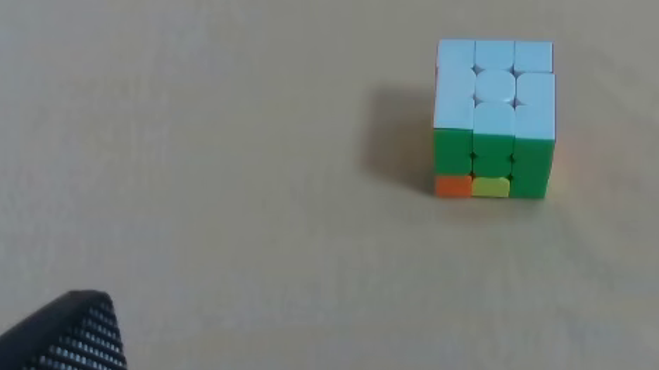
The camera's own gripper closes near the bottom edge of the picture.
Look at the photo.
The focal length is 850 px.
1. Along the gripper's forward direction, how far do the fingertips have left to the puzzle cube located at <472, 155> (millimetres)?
approx. 205 millimetres
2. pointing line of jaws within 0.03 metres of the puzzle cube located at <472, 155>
no
